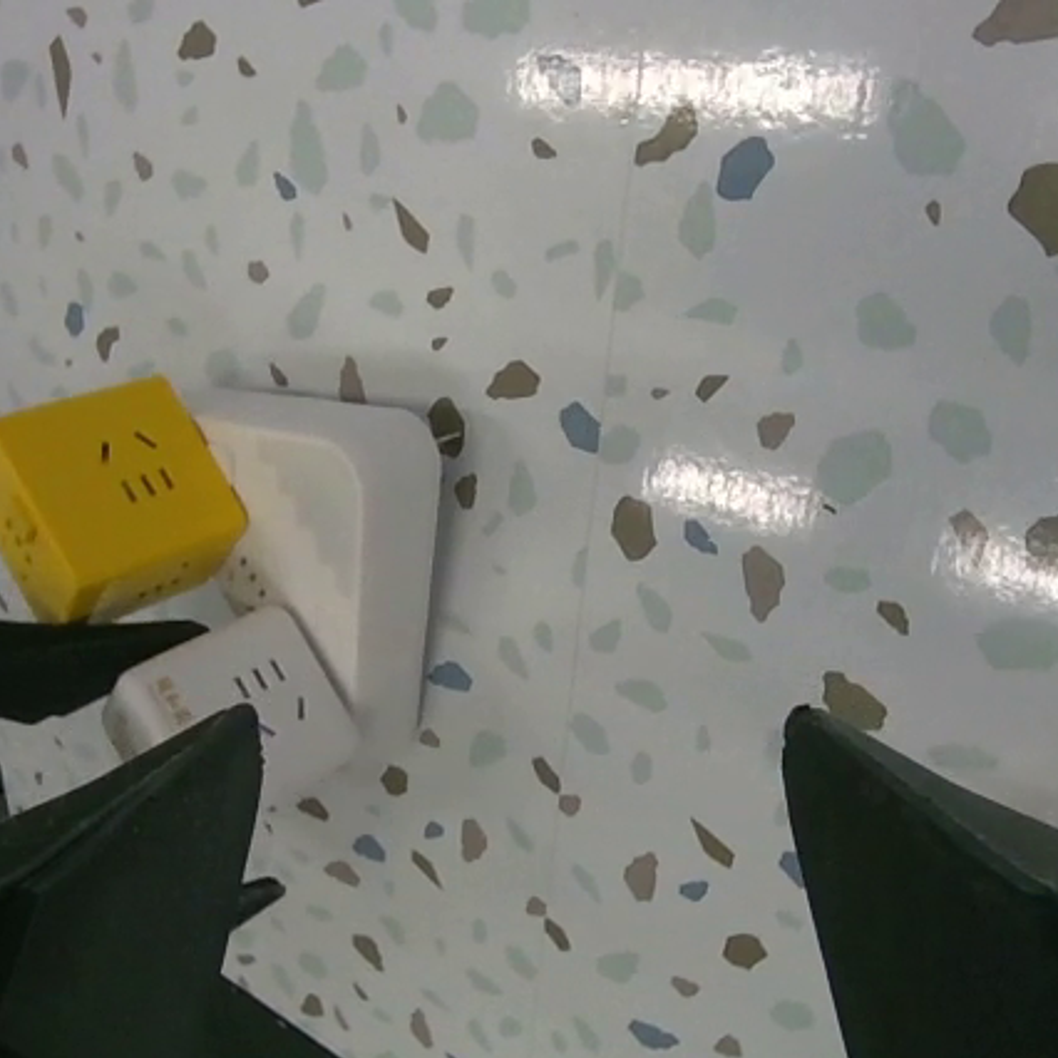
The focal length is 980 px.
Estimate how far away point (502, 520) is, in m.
0.310
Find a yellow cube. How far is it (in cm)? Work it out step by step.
Location: (108, 507)
Edges: (68, 399), (146, 603)
Size in pixels = sqrt((146 - 68)^2 + (603 - 399)^2) = 218 px
Real size: about 6.7 cm
Depth = focal length * real size / size in pixels = 980 * 6.7 / 218 = 30.1 cm
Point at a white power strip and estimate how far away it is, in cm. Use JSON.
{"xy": [257, 659], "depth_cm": 30.7}
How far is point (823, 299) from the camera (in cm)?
23.3
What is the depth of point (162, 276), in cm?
36.4
